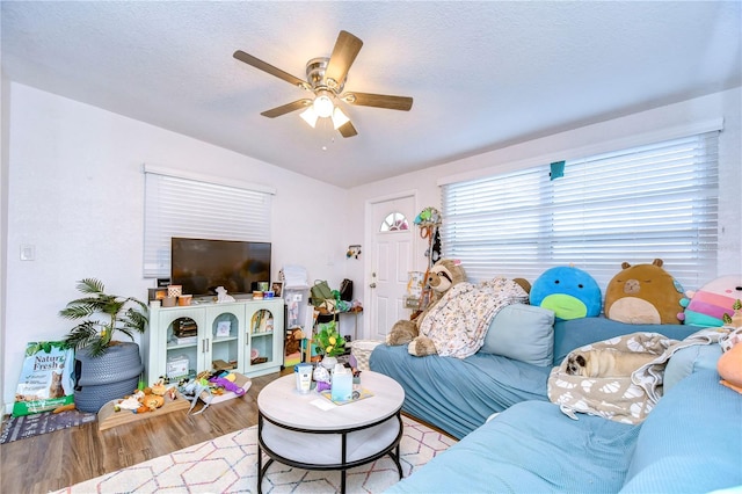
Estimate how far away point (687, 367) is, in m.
1.427
